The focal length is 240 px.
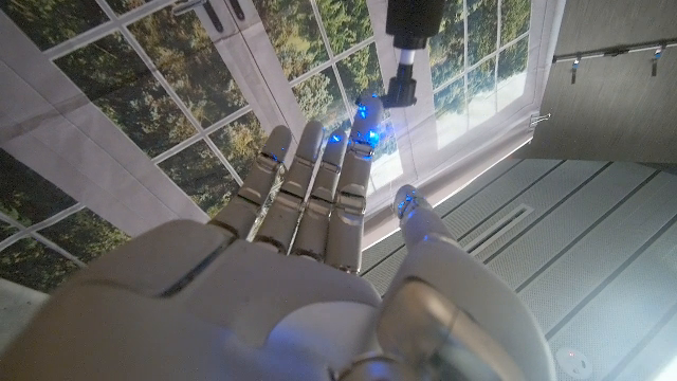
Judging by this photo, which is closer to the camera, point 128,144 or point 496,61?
point 128,144

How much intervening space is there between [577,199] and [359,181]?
6.407 feet

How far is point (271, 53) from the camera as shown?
1.618 feet

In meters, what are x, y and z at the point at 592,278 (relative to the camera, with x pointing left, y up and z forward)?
(-1.228, -0.362, 1.161)

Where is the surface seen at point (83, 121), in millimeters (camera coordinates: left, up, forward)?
(467, 129, 425)

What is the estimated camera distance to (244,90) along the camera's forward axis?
50.6 cm

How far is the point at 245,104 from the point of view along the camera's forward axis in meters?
0.518

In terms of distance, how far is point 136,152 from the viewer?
1.575ft

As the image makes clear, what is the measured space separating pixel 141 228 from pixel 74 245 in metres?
0.123

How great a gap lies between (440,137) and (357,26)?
431 millimetres

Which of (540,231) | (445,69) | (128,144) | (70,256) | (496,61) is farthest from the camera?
(540,231)

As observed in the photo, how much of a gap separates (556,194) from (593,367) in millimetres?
931

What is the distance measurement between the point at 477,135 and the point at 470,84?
0.196m

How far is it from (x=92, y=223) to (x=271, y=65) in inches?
19.53

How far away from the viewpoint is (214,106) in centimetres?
49.7

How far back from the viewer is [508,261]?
4.320 ft

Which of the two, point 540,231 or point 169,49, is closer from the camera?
point 169,49

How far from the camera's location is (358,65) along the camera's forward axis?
57.7 centimetres

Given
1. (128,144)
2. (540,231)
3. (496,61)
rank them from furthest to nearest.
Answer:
1. (540,231)
2. (496,61)
3. (128,144)

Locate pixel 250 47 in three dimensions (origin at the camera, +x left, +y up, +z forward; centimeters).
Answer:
(18.5, 28.1, 47.3)

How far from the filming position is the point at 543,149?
5.929 feet

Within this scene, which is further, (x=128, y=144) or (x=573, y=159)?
(x=573, y=159)

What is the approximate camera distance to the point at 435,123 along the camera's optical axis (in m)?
0.761
